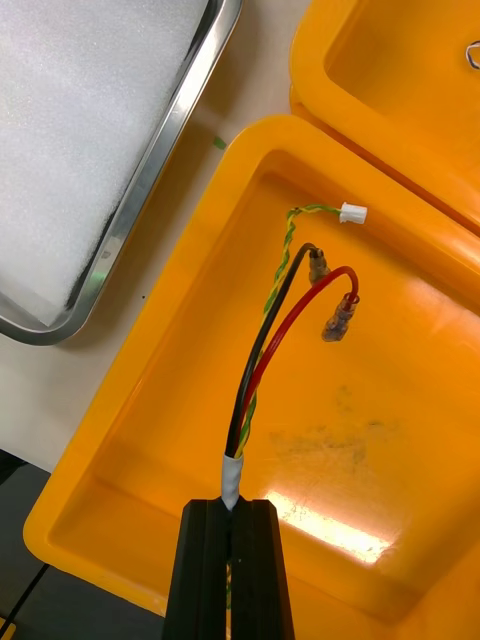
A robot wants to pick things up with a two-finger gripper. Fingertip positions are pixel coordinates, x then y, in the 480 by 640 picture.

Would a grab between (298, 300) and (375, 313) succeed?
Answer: Yes

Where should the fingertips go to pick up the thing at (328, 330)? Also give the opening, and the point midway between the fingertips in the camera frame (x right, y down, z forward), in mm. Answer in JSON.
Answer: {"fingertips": [[312, 304], [361, 311]], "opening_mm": 32, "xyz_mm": [69, -8, 258]}

